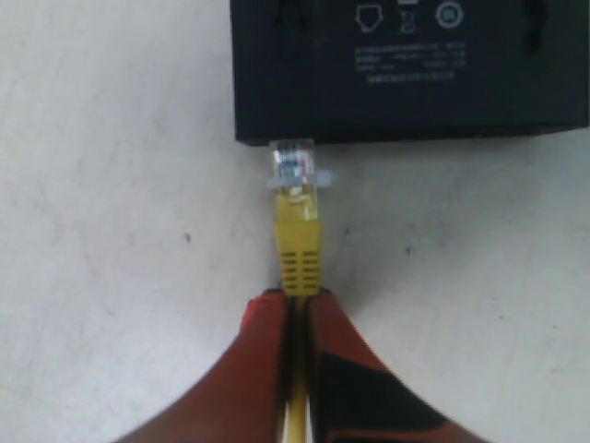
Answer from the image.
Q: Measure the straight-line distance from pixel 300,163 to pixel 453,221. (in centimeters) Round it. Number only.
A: 5
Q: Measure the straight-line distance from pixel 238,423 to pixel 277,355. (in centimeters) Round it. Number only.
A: 2
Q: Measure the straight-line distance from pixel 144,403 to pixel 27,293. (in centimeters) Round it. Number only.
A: 5
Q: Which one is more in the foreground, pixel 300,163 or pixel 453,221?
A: pixel 300,163
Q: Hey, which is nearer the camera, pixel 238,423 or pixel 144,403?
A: pixel 238,423
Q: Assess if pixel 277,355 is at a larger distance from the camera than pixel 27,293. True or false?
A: false
